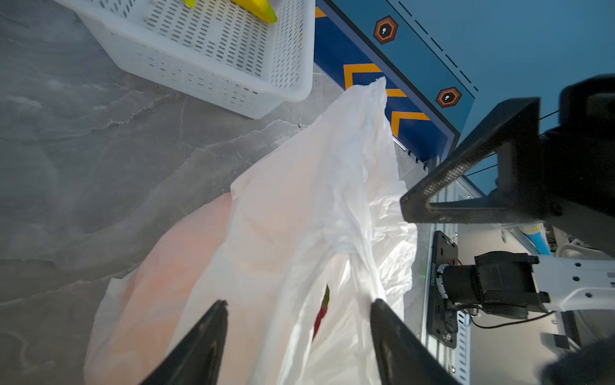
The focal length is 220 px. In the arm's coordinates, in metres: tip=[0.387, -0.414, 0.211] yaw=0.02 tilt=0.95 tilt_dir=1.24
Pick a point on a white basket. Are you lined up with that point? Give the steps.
White basket: at (214, 72)
Going straight down, the gripper lands at: (296, 313)
Error right in the image ≈ -0.054 m
Error up in the image ≈ 0.198 m
Image right, in the arm's axes = (cos(yaw), sin(yaw)) = (cos(0.02), sin(0.02)) = (1.000, 0.020)
Image up, in the arm's axes = (-sin(yaw), cos(yaw)) = (-0.020, 1.000)
Move = error right × image right + error up × image up = -0.054 × (1.000, 0.020) + 0.198 × (-0.020, 1.000) = (-0.058, 0.197) m
Goal = tip + move = (0.387, -0.414) + (-0.058, 0.197) = (0.329, -0.217) m
Length of the move = √((-0.058)² + 0.197²) = 0.205 m
Lined up (within 0.02 m)? 0.205 ≥ 0.02, so no
